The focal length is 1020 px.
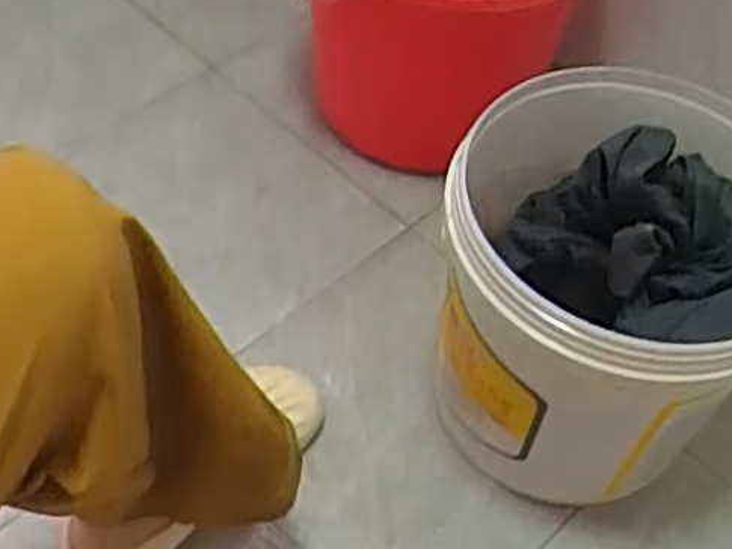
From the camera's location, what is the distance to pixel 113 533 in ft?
2.486

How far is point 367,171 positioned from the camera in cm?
111.6

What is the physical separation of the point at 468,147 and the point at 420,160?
334mm

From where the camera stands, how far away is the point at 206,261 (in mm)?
1023

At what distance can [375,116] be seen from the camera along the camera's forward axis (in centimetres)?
108.5

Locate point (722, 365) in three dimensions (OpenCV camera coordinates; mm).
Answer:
(230, 59, 647)

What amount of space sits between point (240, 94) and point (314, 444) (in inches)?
19.32

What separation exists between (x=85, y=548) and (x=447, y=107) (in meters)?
0.544

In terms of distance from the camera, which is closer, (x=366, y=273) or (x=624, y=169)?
(x=624, y=169)

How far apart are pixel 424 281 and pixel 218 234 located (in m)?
0.223

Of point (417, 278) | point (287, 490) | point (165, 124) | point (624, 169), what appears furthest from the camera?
point (165, 124)

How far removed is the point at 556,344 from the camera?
0.652 metres

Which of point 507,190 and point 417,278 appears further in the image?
point 417,278

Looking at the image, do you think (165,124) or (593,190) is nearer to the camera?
(593,190)

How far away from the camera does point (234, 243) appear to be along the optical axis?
1.045m

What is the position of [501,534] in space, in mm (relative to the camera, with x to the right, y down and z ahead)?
(112, 215, 835)

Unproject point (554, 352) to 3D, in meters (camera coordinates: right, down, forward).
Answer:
(0.123, 0.051, 0.657)

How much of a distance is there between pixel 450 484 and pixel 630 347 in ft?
0.910

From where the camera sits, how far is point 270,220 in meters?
1.089

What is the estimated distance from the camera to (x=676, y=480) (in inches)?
34.55

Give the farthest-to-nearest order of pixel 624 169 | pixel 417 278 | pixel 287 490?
pixel 417 278, pixel 624 169, pixel 287 490

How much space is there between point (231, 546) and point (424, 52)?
0.490 m

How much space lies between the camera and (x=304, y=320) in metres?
0.972
